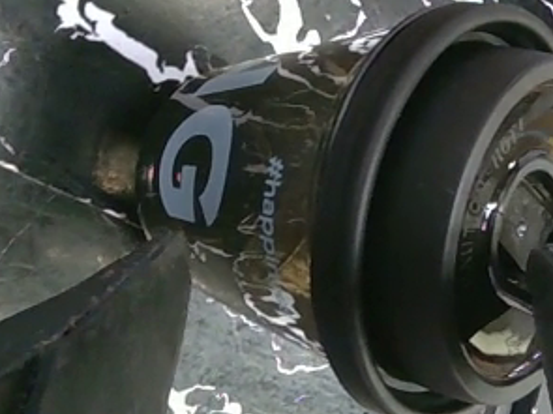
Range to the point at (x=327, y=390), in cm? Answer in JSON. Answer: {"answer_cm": 26.7}
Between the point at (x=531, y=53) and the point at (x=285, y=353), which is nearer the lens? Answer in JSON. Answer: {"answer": "point at (x=531, y=53)"}
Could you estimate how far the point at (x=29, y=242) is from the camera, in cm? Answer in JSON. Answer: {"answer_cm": 19.3}
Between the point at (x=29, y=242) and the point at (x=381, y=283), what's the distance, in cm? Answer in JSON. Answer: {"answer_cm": 10.3}
